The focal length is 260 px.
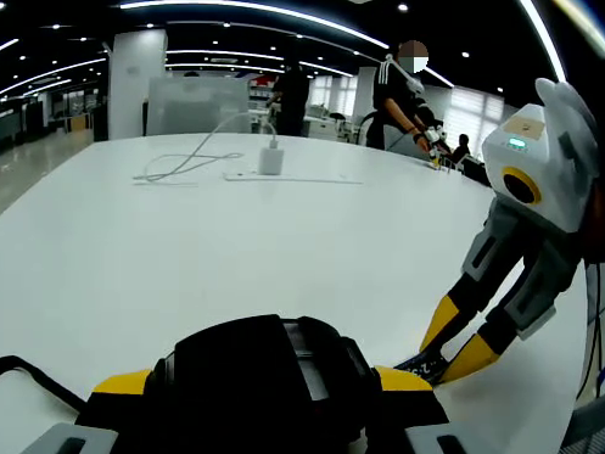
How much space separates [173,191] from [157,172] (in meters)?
0.126

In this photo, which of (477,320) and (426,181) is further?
(426,181)

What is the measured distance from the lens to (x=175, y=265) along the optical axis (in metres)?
0.215

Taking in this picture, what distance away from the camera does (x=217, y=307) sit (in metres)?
0.182

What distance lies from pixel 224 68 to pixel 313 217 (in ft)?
20.571

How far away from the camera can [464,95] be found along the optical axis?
4.154 metres

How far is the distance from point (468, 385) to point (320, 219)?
0.272 meters

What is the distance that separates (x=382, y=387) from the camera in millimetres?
82

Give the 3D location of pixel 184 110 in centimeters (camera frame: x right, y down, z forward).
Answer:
(-48.4, -51.7, 94.8)

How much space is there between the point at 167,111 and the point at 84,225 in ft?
2.892

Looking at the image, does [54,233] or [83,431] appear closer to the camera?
[83,431]

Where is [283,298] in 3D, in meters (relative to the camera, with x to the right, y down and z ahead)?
(-0.015, 0.058, 0.205)

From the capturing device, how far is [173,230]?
0.266m

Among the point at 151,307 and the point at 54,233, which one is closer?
the point at 151,307

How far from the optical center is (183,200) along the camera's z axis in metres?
0.344

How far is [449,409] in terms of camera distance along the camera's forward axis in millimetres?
128

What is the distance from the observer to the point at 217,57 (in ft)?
16.113

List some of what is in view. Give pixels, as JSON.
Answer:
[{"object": "black tape measure", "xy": [258, 433]}]
